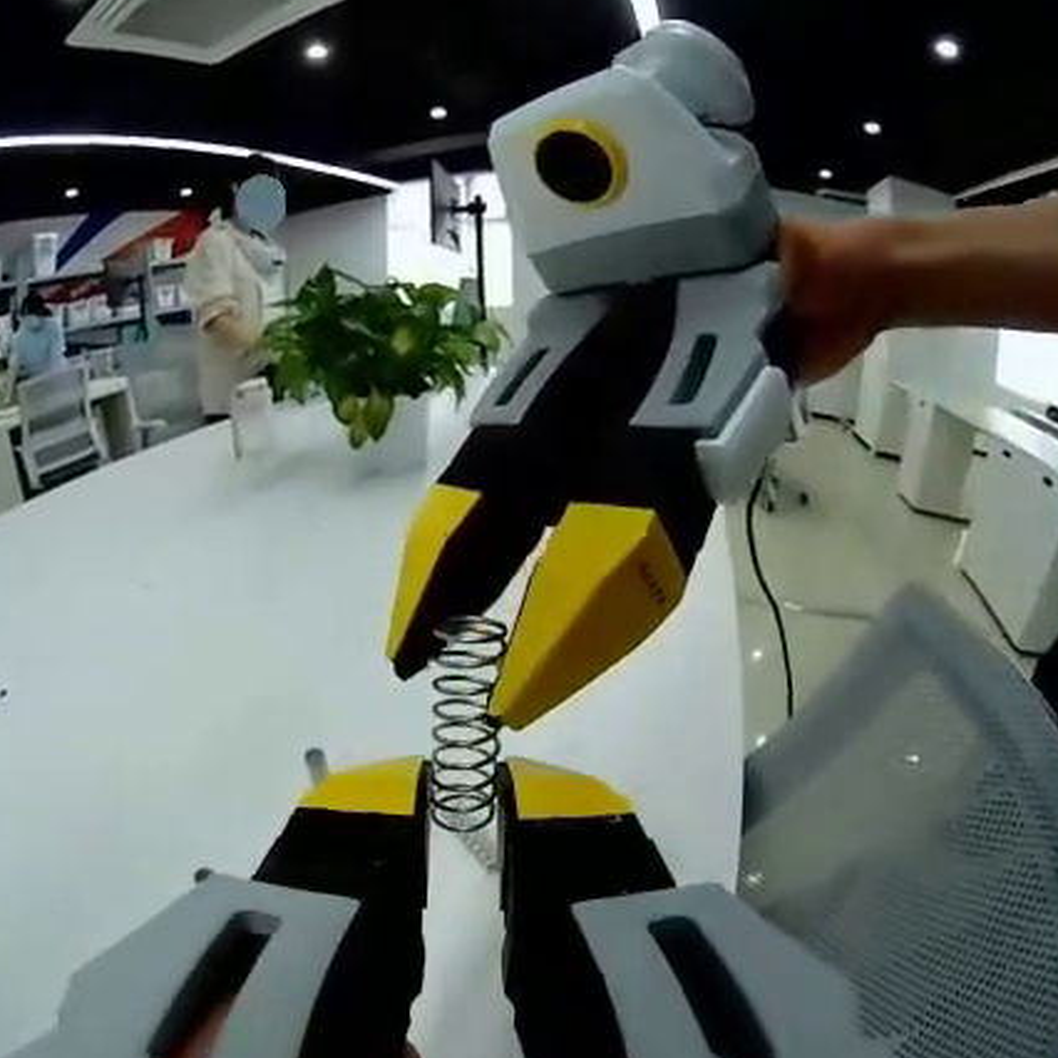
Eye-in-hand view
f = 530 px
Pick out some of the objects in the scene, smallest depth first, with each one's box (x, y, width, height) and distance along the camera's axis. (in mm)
1. green potted plant: [261, 266, 246, 201]; 714 mm
2. clear bottle: [231, 378, 42, 81]; 903 mm
3. black monitor: [430, 161, 32, 90]; 1881 mm
4. gray mesh chair: [119, 333, 85, 114]; 2172 mm
5. gray mesh chair: [17, 365, 90, 127]; 2186 mm
6. white cabinet: [854, 380, 55, 79]; 3363 mm
7. white cabinet: [807, 360, 55, 62]; 4326 mm

